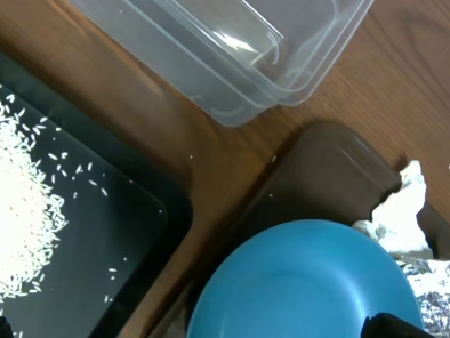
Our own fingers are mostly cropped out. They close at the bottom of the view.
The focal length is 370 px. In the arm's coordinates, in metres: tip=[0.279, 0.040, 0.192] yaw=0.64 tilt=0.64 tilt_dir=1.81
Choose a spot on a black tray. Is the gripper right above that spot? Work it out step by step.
Black tray: at (129, 225)
Going straight down, the gripper lands at: (111, 279)
Gap right in the image ≈ 0.012 m
Gap up in the image ≈ 0.041 m
Image right, in the arm's axes = (cos(yaw), sin(yaw)) = (cos(0.64), sin(0.64)) = (0.802, 0.597)
Image up, in the arm's axes = (-sin(yaw), cos(yaw)) = (-0.597, 0.802)
Move = gap right × image right + gap up × image up = 0.012 × (0.802, 0.597) + 0.041 × (-0.597, 0.802) = (-0.015, 0.040) m
Goal = tip + move = (0.279, 0.040) + (-0.015, 0.040) = (0.264, 0.080) m
Distance to move = √((-0.015)² + 0.040²) = 0.043 m
Lined up (within 0.02 m)? 0.043 ≥ 0.02, so no
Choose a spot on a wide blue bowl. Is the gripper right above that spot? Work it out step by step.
Wide blue bowl: at (310, 278)
Going straight down, the gripper lands at: (111, 279)
Gap right in the image ≈ 0.169 m
Gap up in the image ≈ 0.000 m
Image right, in the arm's axes = (cos(yaw), sin(yaw)) = (cos(0.64), sin(0.64)) = (0.802, 0.597)
Image up, in the arm's axes = (-sin(yaw), cos(yaw)) = (-0.597, 0.802)
Move = gap right × image right + gap up × image up = 0.169 × (0.802, 0.597) + 0.000 × (-0.597, 0.802) = (0.136, 0.101) m
Goal = tip + move = (0.279, 0.040) + (0.136, 0.101) = (0.415, 0.141) m
Distance to move = √(0.136² + 0.101²) = 0.169 m
Lined up (within 0.02 m)? 0.169 ≥ 0.02, so no
